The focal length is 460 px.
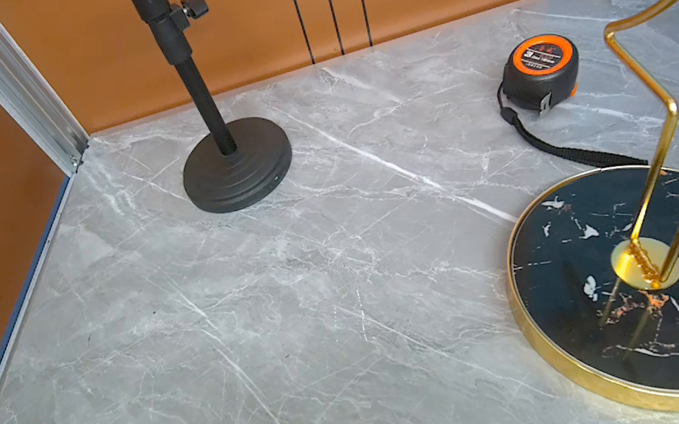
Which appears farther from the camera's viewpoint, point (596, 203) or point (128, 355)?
point (128, 355)

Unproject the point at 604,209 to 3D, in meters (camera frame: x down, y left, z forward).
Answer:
(0.000, -0.174, 0.310)

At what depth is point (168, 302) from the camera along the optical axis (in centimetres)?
38.3

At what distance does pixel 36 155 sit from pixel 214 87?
0.233 metres

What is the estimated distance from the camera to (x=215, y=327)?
1.163ft

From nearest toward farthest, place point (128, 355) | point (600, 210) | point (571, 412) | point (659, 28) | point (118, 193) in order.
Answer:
1. point (571, 412)
2. point (600, 210)
3. point (128, 355)
4. point (659, 28)
5. point (118, 193)

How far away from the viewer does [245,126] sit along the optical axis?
1.564ft

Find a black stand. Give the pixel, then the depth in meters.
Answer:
(235, 172), 0.435 meters

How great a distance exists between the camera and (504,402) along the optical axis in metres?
0.267

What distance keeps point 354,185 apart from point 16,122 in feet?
1.420

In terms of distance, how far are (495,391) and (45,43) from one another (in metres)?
0.585

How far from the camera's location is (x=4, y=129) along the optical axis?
21.28 inches

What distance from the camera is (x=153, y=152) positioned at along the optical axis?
0.527 meters

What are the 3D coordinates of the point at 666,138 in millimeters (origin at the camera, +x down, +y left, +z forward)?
(-32, -159, 233)

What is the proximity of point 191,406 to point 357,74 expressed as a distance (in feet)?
1.167

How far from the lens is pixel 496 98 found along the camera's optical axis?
0.437 m

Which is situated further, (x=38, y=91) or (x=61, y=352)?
(x=38, y=91)

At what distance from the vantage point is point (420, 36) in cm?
53.1
